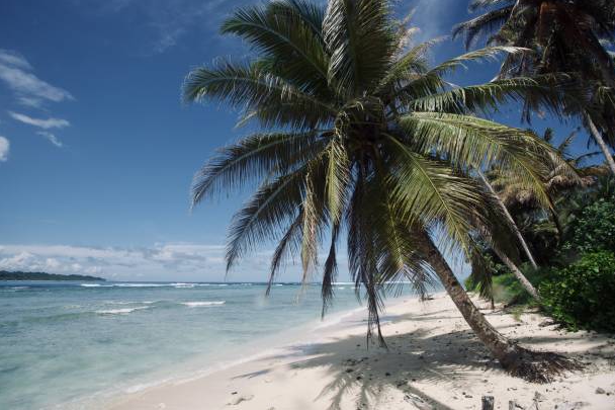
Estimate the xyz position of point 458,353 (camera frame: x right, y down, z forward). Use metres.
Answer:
(2.93, 2.88, 7.08)

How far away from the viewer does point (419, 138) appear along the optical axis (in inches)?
218

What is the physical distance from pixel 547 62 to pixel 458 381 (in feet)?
31.2

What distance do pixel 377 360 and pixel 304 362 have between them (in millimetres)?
1828

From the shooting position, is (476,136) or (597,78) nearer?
(476,136)

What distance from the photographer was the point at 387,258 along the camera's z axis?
17.6ft

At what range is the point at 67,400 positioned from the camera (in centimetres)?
722

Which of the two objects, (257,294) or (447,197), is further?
(257,294)

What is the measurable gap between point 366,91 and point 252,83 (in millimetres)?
1877

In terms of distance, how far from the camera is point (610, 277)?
245 inches

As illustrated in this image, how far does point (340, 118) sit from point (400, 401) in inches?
163

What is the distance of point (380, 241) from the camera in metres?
5.39

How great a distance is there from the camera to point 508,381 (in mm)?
5141

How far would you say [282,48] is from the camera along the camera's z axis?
6001 millimetres

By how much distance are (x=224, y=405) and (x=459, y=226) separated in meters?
4.85

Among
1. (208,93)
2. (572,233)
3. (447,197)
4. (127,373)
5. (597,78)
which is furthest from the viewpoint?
(572,233)

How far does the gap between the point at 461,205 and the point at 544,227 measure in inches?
719

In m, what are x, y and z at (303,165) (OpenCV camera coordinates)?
(-0.06, -0.71, 6.56)

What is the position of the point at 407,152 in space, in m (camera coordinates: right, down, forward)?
(1.47, -0.78, 5.41)

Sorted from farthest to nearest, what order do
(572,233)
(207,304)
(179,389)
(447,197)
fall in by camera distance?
1. (207,304)
2. (572,233)
3. (179,389)
4. (447,197)

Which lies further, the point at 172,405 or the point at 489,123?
the point at 172,405

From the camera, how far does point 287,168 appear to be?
6.80 metres

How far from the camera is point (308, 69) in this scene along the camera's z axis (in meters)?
6.10
